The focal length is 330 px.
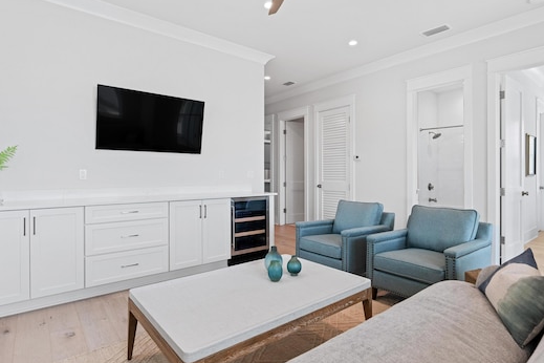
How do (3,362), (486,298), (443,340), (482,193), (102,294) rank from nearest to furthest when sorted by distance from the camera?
(443,340) → (486,298) → (3,362) → (102,294) → (482,193)

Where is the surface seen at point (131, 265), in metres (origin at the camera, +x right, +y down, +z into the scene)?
(-1.33, 0.80, 3.15)

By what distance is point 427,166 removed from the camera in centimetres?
547

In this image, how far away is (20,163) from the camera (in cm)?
292

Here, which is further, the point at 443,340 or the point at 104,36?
the point at 104,36

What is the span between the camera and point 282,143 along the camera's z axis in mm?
6788

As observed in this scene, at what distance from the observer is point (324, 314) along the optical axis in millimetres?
1796

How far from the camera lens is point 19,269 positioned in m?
2.63

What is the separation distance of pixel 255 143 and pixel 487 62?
118 inches

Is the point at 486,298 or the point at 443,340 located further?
the point at 486,298

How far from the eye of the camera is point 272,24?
361 cm

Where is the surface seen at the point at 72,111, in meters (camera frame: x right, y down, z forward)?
(-1.90, -0.67, 3.18)

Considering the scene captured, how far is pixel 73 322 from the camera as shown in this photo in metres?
2.54

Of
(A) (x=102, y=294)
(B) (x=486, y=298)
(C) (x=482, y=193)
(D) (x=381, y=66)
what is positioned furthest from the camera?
(D) (x=381, y=66)

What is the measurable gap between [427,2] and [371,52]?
4.38 ft

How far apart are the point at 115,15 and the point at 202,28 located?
0.89 metres

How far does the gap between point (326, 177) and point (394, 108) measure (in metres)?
1.71

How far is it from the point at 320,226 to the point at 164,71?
2.49m

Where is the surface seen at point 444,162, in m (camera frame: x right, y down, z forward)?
(2.90, -0.33, 5.32)

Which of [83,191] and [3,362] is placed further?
[83,191]

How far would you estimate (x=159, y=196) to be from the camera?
11.7 feet

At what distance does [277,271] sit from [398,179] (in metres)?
3.06

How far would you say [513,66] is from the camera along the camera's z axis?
3397 mm
